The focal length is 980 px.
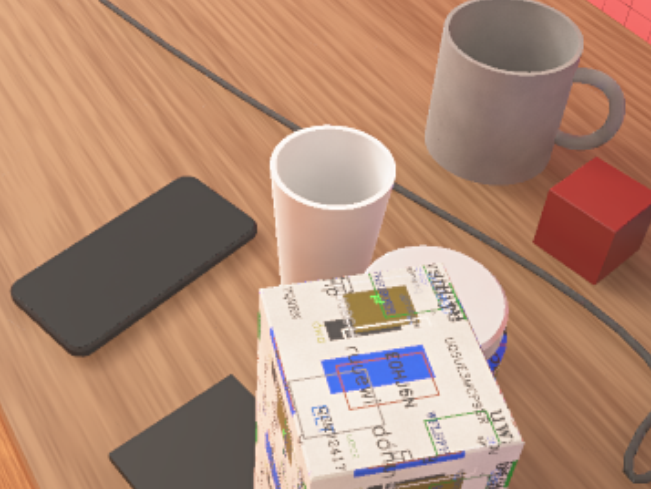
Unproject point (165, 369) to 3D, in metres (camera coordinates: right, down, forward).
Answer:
(-0.089, 0.069, 0.540)

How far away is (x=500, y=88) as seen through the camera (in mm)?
605

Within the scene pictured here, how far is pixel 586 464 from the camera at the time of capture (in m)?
0.518

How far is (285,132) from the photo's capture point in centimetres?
68.6

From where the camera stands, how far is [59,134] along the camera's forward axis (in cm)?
67.0

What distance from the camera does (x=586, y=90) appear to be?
2.429 feet

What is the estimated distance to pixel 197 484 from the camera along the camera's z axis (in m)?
0.486

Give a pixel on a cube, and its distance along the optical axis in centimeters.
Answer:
(595, 219), 57.7 centimeters

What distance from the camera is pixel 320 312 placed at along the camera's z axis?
0.315m

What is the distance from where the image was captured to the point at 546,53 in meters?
0.668

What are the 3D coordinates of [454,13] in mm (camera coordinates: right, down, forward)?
(83, -150, 640)
